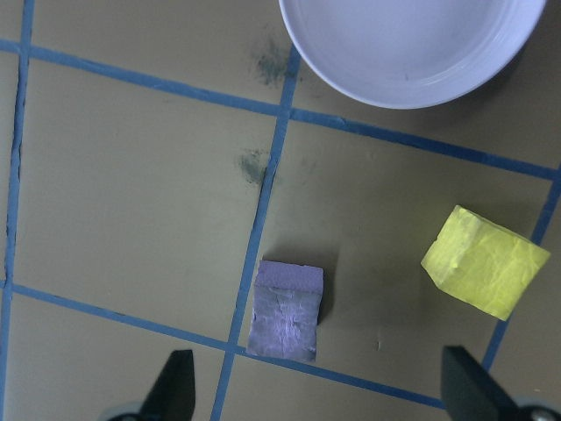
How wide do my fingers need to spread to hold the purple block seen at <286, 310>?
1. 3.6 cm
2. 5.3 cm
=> 2. 5.3 cm
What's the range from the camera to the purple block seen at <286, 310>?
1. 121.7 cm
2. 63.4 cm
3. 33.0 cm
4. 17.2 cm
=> 3. 33.0 cm
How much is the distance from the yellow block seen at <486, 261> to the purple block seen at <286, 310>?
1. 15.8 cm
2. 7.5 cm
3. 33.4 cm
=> 1. 15.8 cm
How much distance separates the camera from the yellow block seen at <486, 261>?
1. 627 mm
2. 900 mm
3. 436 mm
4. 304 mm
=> 4. 304 mm
